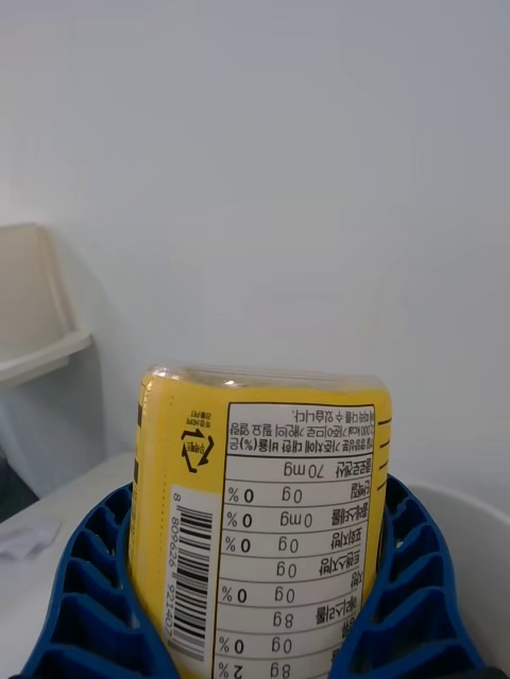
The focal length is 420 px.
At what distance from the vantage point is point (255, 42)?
337 millimetres

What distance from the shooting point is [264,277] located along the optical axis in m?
0.404

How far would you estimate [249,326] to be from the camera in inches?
17.19

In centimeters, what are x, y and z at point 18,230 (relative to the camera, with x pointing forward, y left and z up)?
(63.4, 36.0, 16.9)

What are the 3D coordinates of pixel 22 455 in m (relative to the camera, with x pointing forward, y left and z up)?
(1.201, 0.670, -0.336)

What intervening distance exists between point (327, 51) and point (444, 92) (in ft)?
0.310

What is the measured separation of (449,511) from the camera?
30.2cm

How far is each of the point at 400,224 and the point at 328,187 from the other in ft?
0.218

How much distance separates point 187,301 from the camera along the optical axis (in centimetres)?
49.0

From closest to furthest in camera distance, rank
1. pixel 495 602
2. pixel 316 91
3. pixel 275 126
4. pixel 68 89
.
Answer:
1. pixel 495 602
2. pixel 316 91
3. pixel 275 126
4. pixel 68 89

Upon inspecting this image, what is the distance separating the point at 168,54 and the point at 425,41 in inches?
9.84

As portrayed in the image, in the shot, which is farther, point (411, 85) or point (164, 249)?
point (164, 249)

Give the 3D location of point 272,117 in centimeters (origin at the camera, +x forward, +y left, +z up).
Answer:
(34.7, -1.6, 18.7)

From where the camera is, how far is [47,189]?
63.0 cm

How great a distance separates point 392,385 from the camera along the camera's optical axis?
348mm

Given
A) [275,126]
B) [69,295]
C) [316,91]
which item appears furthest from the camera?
[69,295]

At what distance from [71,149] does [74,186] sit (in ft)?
0.156

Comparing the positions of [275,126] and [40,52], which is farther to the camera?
[40,52]

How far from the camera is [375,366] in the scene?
0.353 m

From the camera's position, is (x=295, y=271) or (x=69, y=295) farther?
(x=69, y=295)

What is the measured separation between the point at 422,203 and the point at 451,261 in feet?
0.151

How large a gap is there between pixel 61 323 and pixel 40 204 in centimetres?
19.4

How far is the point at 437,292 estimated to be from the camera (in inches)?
11.72
